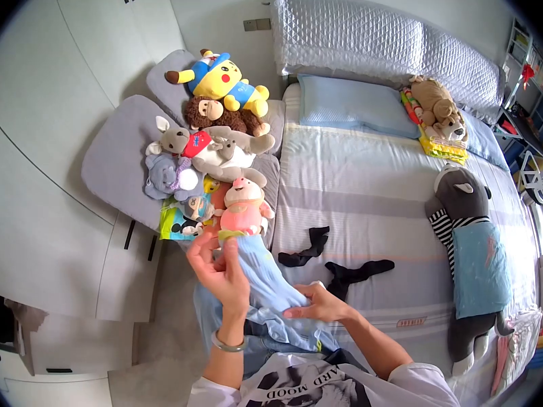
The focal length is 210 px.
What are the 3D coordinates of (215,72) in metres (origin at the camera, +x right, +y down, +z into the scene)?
(-0.235, -0.574, 0.754)

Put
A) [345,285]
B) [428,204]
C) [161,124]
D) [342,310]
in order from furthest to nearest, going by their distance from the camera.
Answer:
1. [428,204]
2. [345,285]
3. [161,124]
4. [342,310]

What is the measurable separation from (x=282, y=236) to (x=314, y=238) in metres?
0.11

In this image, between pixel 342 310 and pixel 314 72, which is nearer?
pixel 342 310

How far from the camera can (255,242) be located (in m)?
0.32

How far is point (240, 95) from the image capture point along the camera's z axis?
0.86 m

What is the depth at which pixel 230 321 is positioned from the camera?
0.971ft

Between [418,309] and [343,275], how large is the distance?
13.99 inches

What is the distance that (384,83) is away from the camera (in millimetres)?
1051

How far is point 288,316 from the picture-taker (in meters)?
0.34

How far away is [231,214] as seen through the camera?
2.086 feet

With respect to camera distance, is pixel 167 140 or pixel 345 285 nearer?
pixel 167 140

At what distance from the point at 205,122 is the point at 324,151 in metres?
0.52

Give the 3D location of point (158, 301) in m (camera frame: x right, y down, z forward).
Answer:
(-0.646, 0.554, 0.969)

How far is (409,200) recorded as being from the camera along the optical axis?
2.479 ft

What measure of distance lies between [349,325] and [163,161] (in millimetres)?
674

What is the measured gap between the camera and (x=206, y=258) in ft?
0.97

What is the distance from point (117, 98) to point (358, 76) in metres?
1.31

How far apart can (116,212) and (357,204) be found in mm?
1020

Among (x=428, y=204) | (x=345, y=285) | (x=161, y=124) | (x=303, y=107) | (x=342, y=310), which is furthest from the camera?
(x=303, y=107)

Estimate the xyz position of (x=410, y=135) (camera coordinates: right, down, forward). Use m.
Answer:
(0.760, -0.383, 0.913)

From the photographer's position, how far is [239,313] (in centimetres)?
29.5

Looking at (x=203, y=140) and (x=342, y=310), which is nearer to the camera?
(x=342, y=310)
